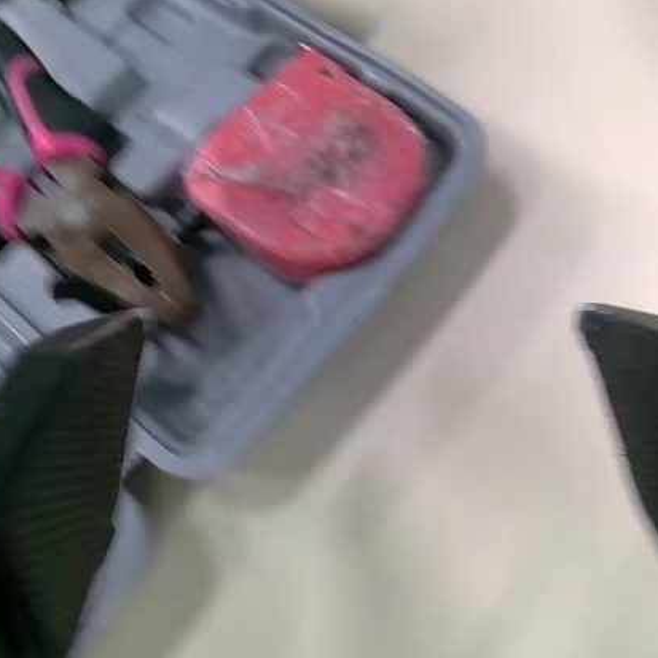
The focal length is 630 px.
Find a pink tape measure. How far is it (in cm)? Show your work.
Pixel: (313, 180)
Edges: (244, 249), (380, 96)
Span in pixels = sqrt((380 - 244)^2 + (249 - 96)^2) = 205 px
Real span: about 5.7 cm
Distance = focal length * real span / span in pixels = 630 * 5.7 / 205 = 17.5 cm
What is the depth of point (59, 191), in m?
0.177
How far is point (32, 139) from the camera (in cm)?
17.9
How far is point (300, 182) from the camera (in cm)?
16.8
